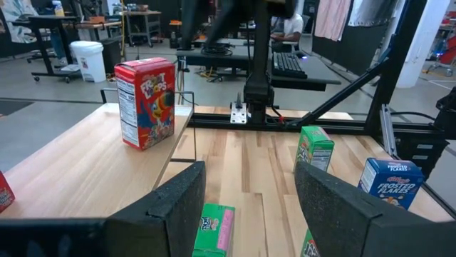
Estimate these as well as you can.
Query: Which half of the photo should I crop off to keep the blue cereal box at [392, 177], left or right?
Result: Left.
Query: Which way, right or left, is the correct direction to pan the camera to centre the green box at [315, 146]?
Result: Right.
